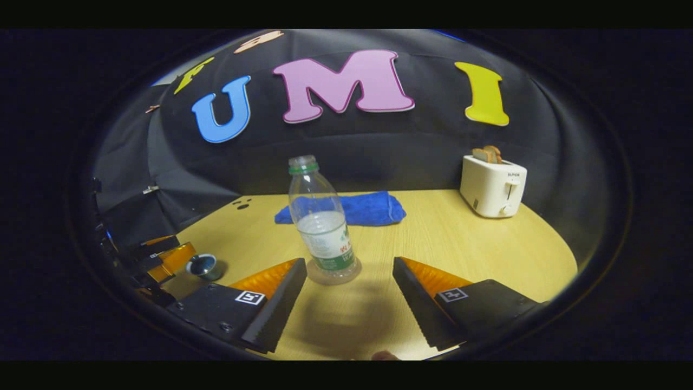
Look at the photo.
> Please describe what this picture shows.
The picture shows a wide-angle view past two gripper jaws of a clear plastic bottle, a blue cloth and a toaster on a light wooden table, with colourful letters on a black backdrop behind them.
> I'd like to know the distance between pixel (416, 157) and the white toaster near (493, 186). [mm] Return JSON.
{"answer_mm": 245}
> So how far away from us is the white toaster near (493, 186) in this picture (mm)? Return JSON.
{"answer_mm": 282}
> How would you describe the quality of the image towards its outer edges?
The outer edges are dark and show strong wide-angle lens distortion.
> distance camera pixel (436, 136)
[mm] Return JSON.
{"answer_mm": 406}
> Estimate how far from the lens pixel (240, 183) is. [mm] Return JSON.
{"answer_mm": 621}
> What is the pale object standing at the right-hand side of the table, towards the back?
A white toaster
